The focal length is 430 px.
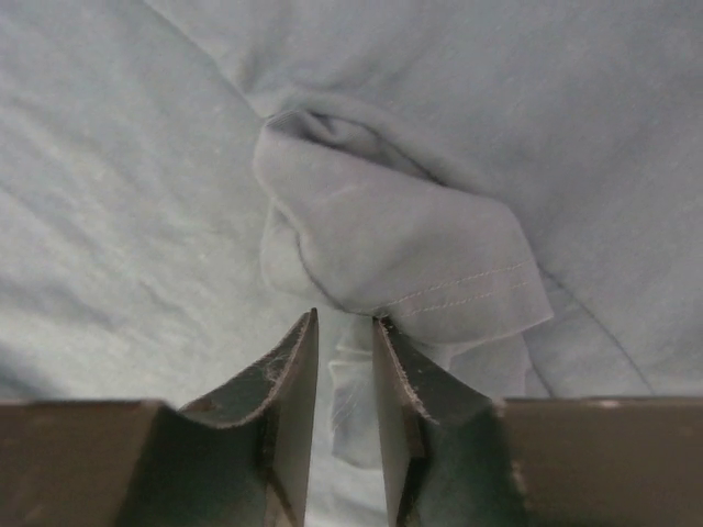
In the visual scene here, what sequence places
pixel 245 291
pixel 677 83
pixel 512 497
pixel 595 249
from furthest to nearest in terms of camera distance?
pixel 245 291, pixel 595 249, pixel 677 83, pixel 512 497

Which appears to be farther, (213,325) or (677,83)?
(213,325)

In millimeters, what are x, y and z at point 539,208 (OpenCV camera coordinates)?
(71, -21, 160)

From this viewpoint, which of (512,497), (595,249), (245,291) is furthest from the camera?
(245,291)

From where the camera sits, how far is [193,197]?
172 millimetres

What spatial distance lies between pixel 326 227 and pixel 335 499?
16.3 cm

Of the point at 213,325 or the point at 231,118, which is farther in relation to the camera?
the point at 213,325

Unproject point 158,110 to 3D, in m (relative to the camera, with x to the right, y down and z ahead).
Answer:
(-0.072, -0.058, 0.160)

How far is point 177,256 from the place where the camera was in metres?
0.182

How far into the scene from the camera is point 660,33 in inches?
5.34

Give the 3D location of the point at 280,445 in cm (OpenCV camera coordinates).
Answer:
(-1.1, 2.9, 6.9)

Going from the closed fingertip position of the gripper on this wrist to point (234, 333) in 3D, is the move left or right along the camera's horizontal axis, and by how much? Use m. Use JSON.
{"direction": "left", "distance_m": 0.050}

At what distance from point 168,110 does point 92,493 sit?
0.158m

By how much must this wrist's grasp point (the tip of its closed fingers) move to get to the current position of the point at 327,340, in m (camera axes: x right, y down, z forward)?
(-0.008, 0.013, 0.040)

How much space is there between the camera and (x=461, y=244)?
0.462 feet

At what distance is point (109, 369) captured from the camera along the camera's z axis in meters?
0.208

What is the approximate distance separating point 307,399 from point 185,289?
103 mm

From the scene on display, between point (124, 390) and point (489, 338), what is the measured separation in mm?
177

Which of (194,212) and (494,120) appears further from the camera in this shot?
(194,212)

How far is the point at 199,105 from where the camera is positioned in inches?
6.24

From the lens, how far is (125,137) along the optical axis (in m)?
0.165

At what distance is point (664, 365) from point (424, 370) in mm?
143

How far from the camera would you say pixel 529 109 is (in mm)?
148

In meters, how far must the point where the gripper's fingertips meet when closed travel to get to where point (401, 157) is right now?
0.064

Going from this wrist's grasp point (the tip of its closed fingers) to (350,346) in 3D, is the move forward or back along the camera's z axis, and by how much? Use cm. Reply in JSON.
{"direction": "forward", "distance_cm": 4.0}

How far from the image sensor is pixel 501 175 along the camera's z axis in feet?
0.514

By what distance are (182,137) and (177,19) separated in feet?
0.132
